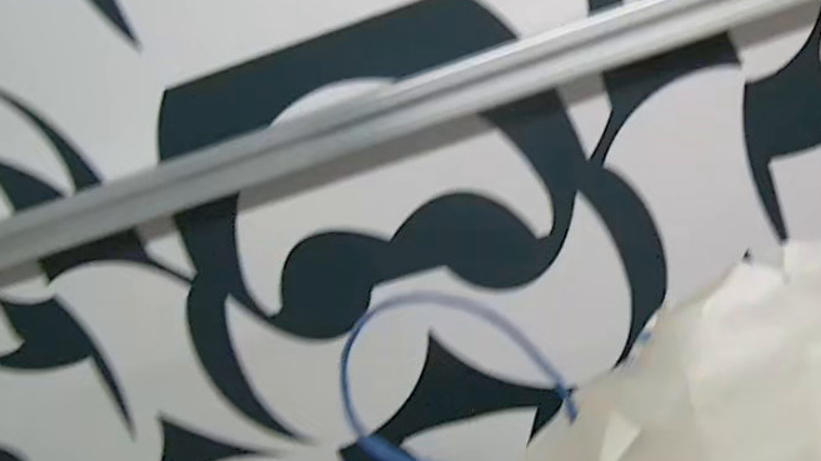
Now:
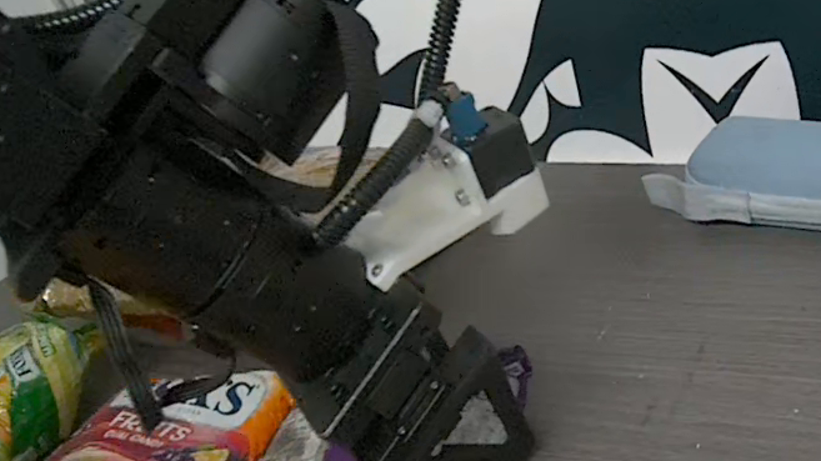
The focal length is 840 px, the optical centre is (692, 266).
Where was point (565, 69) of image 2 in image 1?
out of view
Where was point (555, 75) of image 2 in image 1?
out of view
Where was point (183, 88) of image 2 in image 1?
moved
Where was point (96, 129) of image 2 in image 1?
moved
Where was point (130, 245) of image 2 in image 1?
moved
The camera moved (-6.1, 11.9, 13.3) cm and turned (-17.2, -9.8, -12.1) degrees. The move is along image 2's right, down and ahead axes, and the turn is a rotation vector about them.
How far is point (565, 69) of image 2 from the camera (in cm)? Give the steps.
In image 1: out of view, so can't triangulate
Estimated depth ≈ 66.9 cm
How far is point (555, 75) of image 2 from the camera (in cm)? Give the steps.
In image 1: out of view, so can't triangulate
Estimated depth ≈ 67.6 cm
